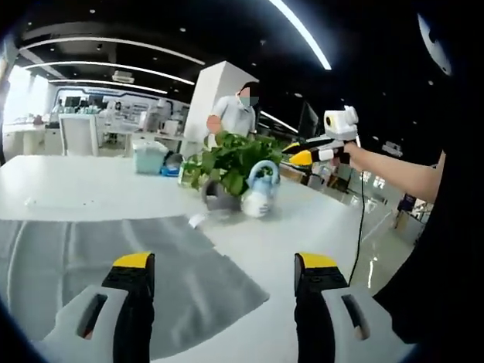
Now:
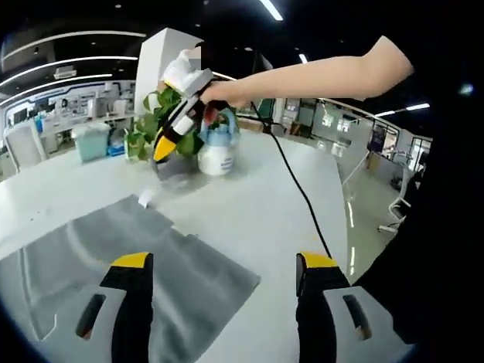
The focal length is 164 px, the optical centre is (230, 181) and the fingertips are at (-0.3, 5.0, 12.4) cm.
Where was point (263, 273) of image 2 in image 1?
[274, 293]
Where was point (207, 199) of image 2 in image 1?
[244, 233]
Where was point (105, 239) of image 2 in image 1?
[159, 242]
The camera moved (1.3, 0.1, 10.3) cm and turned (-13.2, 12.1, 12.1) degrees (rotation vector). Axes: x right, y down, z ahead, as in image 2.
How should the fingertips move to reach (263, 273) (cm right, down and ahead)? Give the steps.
Match in image 1: (274, 293)
Lens distortion: too large to triangulate
Depth: about 21.9 cm
Right of the camera: about 5.1 cm
Down from the camera: about 14.1 cm
From the fingertips = (right, down, depth) - fingertips = (5.1, 14.1, 21.9) - (-0.3, 5.0, 12.4) = (5.4, 9.1, 9.5) cm
Would closing now pinch that exact spot? no
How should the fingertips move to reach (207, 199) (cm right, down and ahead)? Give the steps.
Match in image 1: (244, 233)
Lens distortion: small
Corrected for the turn = (244, 233) rotated by (13.2, -12.1, -12.1) degrees = (216, 193)
Disparity in x = 216 - 207 = 9 px, too small to triangulate
Depth: about 38.6 cm
Right of the camera: about -5.4 cm
Down from the camera: about 4.4 cm
From the fingertips = (right, down, depth) - fingertips = (-5.4, 4.4, 38.6) - (-0.3, 5.0, 12.4) = (-5.1, -0.6, 26.2) cm
Would closing now pinch that exact spot? no
